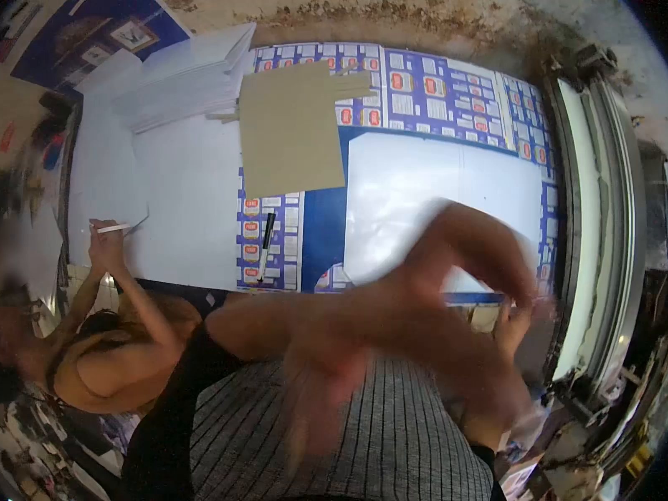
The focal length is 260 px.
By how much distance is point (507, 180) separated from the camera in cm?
47.1

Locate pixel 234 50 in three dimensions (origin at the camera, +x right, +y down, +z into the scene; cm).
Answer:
(-18.2, -38.7, 35.5)

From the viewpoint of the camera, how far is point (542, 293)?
0.495 m

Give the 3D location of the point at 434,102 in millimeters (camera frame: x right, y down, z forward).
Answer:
(229, -326, 471)

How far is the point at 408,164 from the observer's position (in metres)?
0.483

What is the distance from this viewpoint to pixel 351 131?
1.600 feet

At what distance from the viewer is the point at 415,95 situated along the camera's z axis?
47.2 cm

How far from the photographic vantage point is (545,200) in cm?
47.4

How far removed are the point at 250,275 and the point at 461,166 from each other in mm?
506

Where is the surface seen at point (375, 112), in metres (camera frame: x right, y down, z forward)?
(0.092, -0.289, 0.482)

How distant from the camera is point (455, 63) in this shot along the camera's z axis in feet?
1.489

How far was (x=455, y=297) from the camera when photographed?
56.5 centimetres

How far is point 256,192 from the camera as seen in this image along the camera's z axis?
511 millimetres
